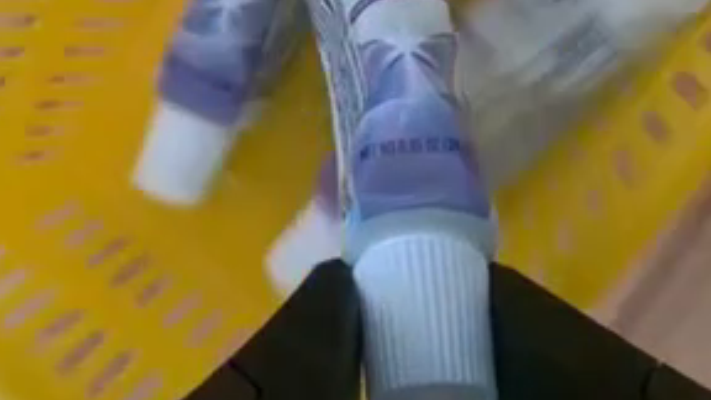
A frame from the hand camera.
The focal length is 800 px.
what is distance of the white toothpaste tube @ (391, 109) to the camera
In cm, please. roughly 10.7cm
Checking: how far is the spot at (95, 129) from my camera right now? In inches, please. roughly 6.9in
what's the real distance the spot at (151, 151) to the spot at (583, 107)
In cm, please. roughly 8.4cm
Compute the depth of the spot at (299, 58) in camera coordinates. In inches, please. roughly 6.4in
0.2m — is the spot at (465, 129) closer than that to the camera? yes
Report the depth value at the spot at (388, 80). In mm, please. roughly 110mm
